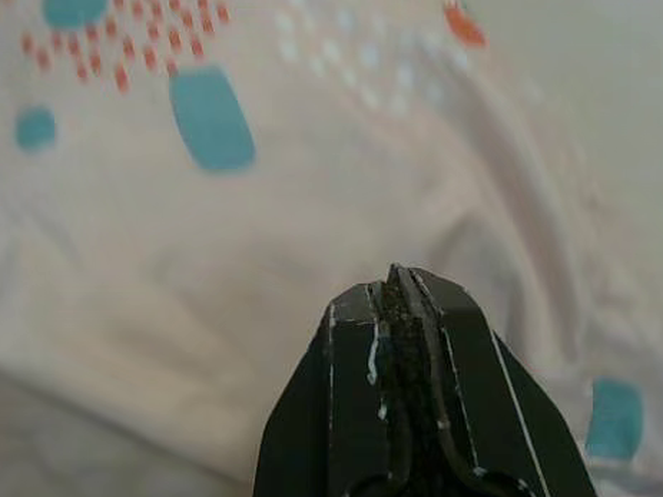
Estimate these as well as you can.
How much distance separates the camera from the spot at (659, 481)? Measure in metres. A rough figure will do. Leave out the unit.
0.22
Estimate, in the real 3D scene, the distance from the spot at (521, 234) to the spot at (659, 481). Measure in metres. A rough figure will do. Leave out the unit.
0.11
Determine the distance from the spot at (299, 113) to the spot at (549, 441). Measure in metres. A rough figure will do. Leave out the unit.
0.15
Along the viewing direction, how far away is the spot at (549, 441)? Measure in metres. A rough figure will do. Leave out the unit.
0.06
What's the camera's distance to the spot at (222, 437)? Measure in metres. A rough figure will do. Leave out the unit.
0.19
